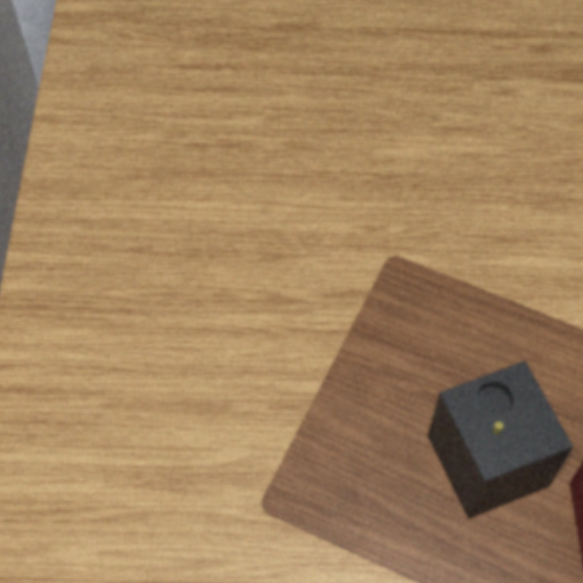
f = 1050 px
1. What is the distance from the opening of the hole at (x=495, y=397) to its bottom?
roughly 0.9 centimetres
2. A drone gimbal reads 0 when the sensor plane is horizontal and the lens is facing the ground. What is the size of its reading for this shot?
roughly 31°
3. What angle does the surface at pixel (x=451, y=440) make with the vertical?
roughly 0°
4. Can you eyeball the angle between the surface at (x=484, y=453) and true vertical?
roughly 89°
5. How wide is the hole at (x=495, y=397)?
roughly 2.5 centimetres
